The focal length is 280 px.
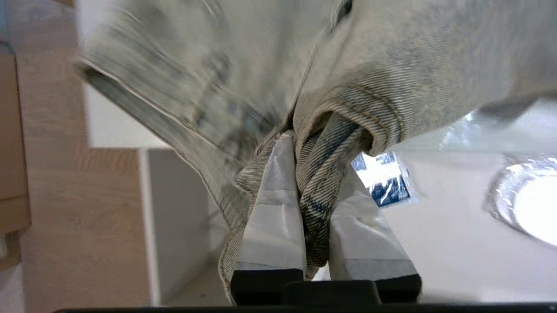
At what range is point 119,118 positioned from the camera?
35.4 cm

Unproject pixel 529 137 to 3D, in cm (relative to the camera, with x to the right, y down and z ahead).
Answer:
(34.7, -3.4, 39.2)

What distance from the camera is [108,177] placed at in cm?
118.1

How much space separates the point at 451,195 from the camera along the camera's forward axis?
0.438 meters

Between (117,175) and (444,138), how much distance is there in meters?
1.181

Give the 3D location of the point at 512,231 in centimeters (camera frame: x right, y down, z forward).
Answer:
(34.5, 10.4, 41.8)

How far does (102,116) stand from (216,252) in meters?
0.341

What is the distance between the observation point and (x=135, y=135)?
0.350 meters

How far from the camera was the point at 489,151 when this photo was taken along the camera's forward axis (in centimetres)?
41.4

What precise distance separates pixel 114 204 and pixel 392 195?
1162 mm

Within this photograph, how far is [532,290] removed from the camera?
42.0 centimetres

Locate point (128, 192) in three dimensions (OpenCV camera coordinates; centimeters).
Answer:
(-62.0, 12.7, 115.3)

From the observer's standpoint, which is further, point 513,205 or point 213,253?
point 213,253

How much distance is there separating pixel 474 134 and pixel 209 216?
48.1 centimetres

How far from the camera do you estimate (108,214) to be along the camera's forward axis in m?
1.201

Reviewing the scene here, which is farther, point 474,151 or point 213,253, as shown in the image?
point 213,253

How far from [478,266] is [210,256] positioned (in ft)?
1.550

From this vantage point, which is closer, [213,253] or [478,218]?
[478,218]

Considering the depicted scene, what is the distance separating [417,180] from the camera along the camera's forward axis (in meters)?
0.449

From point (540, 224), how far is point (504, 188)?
0.198 ft

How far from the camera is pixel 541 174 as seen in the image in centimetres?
37.9
